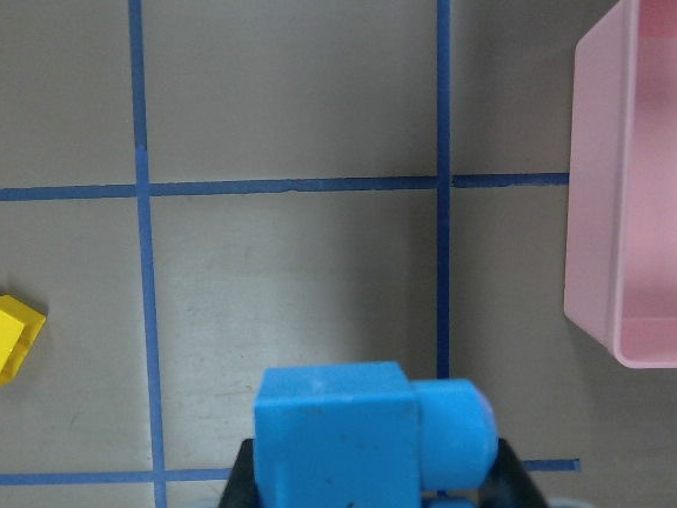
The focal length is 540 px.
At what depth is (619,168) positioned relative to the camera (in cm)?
34.0

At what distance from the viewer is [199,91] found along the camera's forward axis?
1.412 ft

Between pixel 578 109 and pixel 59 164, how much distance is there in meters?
0.406

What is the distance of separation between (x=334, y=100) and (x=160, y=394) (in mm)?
279

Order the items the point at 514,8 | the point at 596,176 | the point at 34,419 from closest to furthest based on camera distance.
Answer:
the point at 596,176, the point at 514,8, the point at 34,419

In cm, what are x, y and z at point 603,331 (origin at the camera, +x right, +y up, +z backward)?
(17.5, -5.1, -36.0)

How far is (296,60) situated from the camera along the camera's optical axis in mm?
428

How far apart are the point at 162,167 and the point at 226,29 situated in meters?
0.118

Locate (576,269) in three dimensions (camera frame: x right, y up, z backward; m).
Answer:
(0.181, -0.012, -0.414)

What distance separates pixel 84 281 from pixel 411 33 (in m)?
0.328

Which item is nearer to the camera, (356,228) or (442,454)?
(442,454)

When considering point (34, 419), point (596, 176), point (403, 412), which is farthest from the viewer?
point (34, 419)

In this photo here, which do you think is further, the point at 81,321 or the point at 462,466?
the point at 81,321

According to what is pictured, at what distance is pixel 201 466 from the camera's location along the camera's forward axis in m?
0.457

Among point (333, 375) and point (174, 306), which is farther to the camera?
point (174, 306)

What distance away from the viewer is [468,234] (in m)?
0.440

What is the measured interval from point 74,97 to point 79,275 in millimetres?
142

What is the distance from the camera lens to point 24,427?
1.491 ft

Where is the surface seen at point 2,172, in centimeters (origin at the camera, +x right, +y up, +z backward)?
(-26.8, 6.5, -43.6)

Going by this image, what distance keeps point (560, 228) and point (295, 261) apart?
21.4cm

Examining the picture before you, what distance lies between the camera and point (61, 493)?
459 mm

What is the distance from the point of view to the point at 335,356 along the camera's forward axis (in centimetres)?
44.9

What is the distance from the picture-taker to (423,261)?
1.450 feet
